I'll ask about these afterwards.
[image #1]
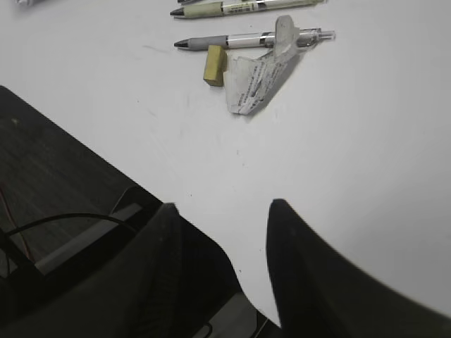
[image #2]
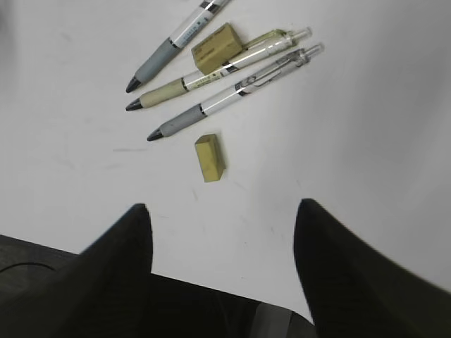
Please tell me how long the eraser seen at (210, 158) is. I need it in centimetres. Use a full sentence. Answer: The real-world length of the eraser seen at (210, 158) comes to approximately 3.6 centimetres.
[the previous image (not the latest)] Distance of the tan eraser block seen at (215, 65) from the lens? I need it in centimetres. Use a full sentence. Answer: Looking through the camera, the tan eraser block seen at (215, 65) is about 29.8 centimetres away.
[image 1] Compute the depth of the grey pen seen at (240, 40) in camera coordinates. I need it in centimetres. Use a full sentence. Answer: The range from the camera to the grey pen seen at (240, 40) is 31.2 centimetres.
